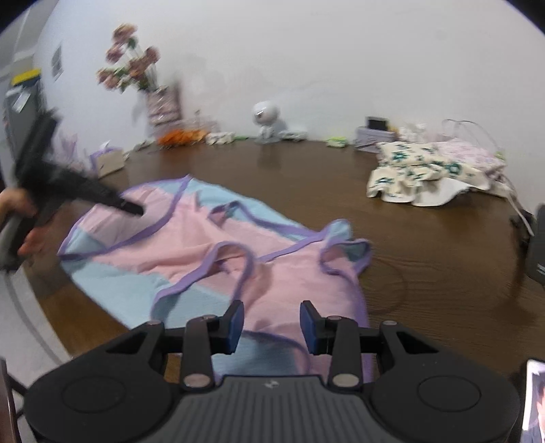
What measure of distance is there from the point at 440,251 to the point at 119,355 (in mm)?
317

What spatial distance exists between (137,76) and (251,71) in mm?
458

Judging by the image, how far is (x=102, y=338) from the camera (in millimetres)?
180

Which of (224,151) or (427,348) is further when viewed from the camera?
(224,151)

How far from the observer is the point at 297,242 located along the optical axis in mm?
276

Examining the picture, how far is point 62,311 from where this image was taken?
0.20 meters

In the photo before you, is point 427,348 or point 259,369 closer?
point 427,348

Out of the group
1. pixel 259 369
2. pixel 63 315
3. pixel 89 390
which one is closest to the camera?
pixel 89 390

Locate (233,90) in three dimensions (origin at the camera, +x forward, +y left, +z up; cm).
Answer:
(78.7, 14.9, 56.7)

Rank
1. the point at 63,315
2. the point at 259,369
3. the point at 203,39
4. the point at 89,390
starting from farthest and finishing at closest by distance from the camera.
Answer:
the point at 203,39, the point at 63,315, the point at 259,369, the point at 89,390

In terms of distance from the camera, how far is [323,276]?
23.0cm

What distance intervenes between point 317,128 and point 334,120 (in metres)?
0.06

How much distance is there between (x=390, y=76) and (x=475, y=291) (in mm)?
634

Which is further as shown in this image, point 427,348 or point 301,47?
point 301,47

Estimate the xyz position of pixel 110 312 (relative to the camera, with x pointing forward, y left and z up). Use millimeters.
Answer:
(204, 159, -64)

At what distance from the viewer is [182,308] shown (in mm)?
208

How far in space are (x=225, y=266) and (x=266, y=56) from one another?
0.77 metres

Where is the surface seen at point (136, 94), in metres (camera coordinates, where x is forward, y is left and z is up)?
(1.007, 0.719, 0.798)

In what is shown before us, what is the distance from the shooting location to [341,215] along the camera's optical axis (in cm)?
33.3

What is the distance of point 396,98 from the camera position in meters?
0.57

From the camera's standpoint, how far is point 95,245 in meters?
0.31

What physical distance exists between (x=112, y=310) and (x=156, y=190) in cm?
30.3

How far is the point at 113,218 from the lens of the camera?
0.37m
